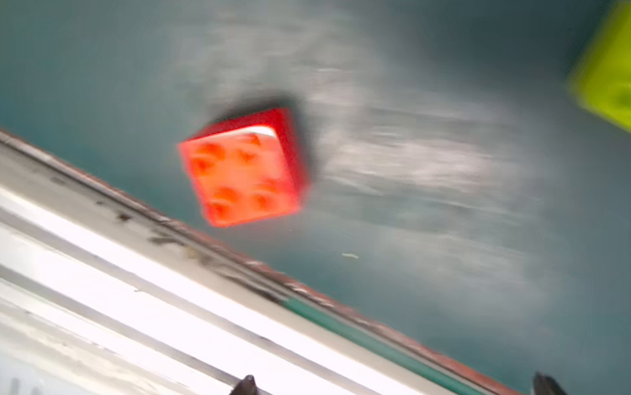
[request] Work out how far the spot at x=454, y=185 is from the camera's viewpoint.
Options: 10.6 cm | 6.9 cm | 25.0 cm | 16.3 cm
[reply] 16.3 cm
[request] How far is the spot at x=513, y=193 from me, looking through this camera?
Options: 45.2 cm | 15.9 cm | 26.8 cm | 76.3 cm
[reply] 15.9 cm
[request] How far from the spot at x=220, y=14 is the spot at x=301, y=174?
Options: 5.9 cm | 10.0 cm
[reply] 5.9 cm
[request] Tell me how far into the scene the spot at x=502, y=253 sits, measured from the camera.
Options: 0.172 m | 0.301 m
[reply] 0.172 m
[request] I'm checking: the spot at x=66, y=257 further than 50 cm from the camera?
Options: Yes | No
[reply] No
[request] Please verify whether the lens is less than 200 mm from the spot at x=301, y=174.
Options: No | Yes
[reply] Yes
